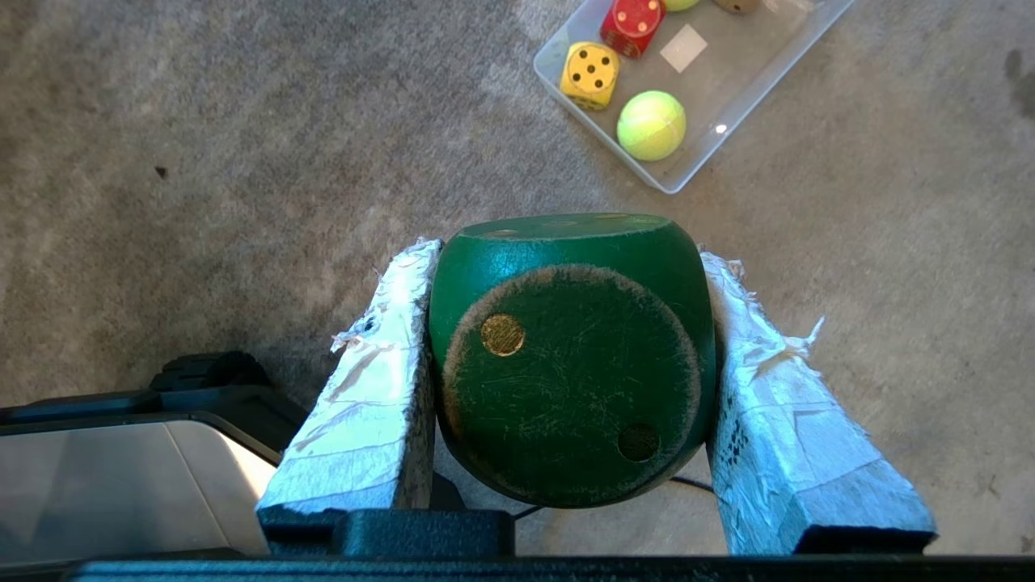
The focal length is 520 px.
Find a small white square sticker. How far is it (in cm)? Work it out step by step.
Position in the image: (683, 47)
Edge pixels: (669, 63), (698, 33)
Apparent size = √((698 - 669)² + (63 - 33)²) = 42 px
Real size ≈ 4.1 cm
Depth = focal length · real size / apparent size = 520 · 4.1 / 42 = 50.8 cm
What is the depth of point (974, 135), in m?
0.534
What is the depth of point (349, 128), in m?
0.549
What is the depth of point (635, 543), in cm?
59.5
